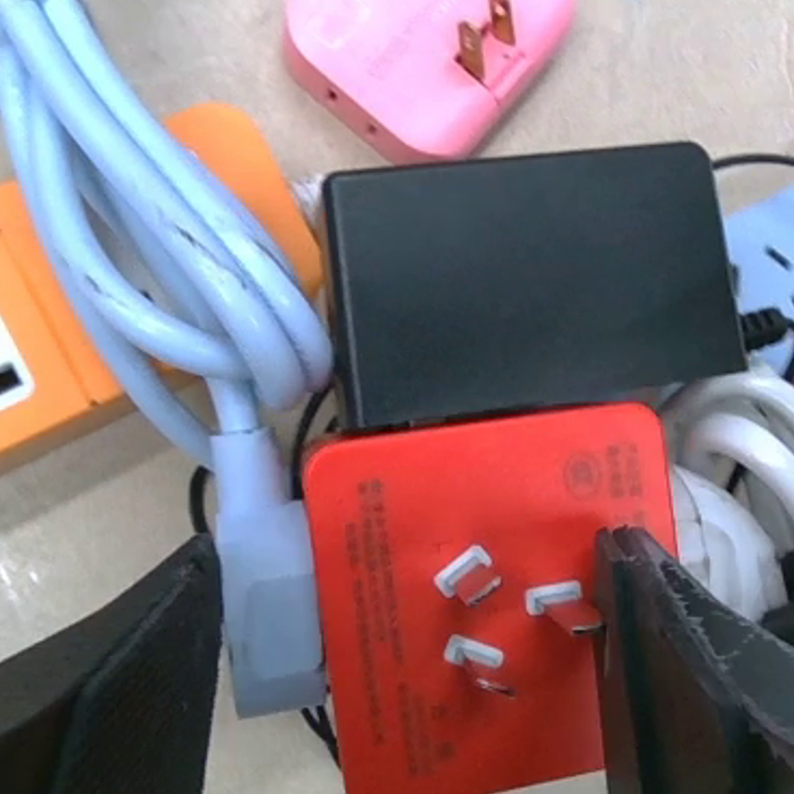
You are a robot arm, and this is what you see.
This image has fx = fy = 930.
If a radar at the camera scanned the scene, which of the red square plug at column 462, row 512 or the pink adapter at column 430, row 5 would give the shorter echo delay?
the red square plug
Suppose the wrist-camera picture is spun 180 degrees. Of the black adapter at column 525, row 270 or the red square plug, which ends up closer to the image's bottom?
the black adapter
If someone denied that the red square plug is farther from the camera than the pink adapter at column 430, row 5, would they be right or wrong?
right
